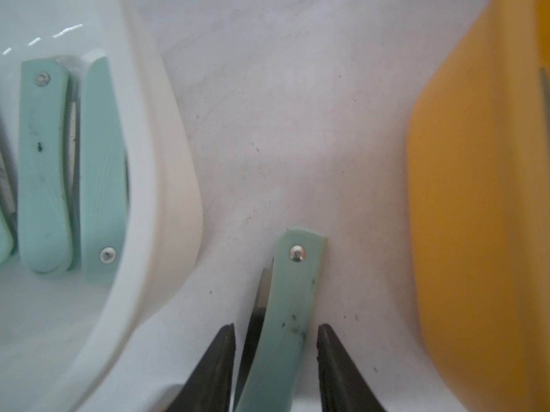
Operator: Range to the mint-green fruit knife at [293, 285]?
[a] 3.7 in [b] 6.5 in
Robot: a
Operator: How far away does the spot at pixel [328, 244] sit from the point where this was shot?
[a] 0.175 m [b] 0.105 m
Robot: b
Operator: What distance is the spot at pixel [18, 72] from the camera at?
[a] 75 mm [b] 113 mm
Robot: b
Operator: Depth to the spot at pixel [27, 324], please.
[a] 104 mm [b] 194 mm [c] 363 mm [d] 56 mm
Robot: a
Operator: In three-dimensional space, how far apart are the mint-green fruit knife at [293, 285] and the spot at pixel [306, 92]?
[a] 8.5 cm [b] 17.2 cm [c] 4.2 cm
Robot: a
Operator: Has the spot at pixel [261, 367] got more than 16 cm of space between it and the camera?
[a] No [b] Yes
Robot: a
